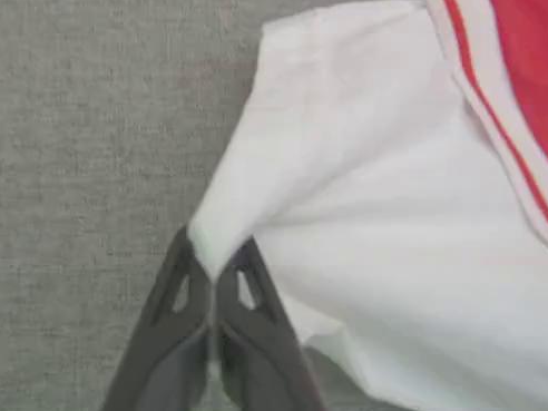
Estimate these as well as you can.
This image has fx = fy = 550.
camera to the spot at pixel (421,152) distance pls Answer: 15.8cm.
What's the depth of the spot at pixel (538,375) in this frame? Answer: 14.8cm.
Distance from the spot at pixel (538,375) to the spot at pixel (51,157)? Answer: 14.3cm.
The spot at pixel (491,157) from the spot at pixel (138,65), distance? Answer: 10.8cm.
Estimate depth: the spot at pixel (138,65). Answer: 16.4cm.
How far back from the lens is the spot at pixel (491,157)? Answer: 16.6cm.
